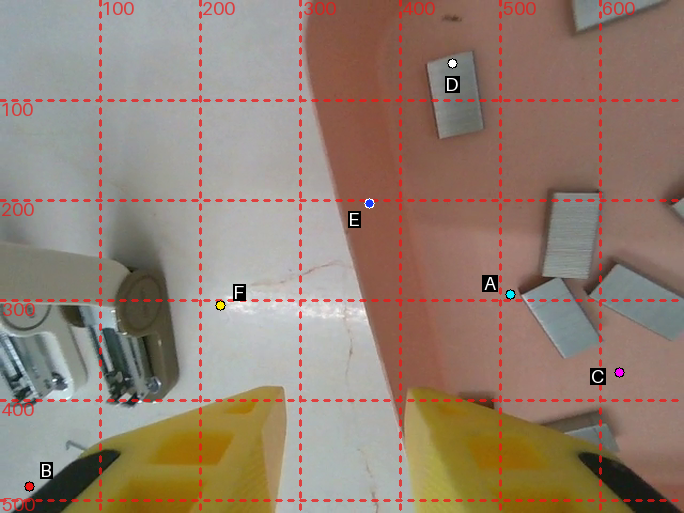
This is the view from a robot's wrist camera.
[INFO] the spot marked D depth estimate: 4.4 inches
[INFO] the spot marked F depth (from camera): 6.4 inches
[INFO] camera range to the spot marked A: 5.2 inches
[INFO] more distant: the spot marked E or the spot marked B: The spot marked B
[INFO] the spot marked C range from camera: 5.2 inches
